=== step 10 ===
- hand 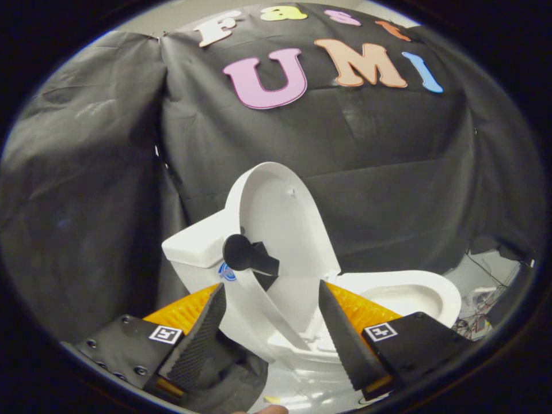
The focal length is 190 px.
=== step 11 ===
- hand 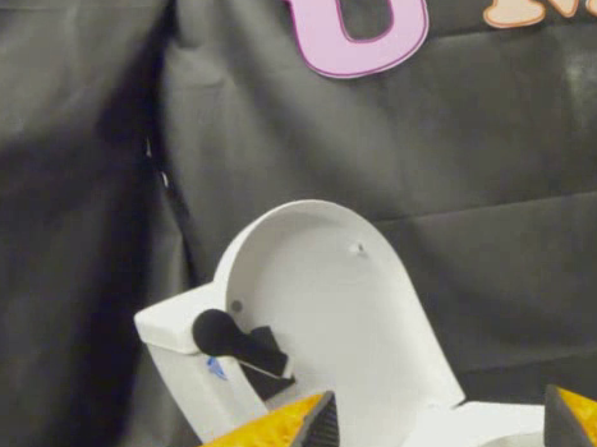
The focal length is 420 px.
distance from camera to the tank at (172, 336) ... 40 centimeters
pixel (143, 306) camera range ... 73 centimeters
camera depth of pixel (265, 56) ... 79 centimeters
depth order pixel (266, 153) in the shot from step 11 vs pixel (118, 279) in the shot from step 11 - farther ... pixel (266, 153) in the shot from step 11
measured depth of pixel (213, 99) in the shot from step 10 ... 57 centimeters
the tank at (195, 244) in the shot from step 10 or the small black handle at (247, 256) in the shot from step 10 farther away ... the tank
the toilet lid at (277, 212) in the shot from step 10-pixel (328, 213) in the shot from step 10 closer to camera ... the toilet lid at (277, 212) in the shot from step 10
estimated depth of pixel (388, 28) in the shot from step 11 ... 67 centimeters
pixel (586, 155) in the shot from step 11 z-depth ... 60 centimeters
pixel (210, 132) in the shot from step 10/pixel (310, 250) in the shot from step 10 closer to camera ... pixel (310, 250) in the shot from step 10
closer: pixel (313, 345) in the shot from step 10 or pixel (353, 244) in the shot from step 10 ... pixel (313, 345) in the shot from step 10
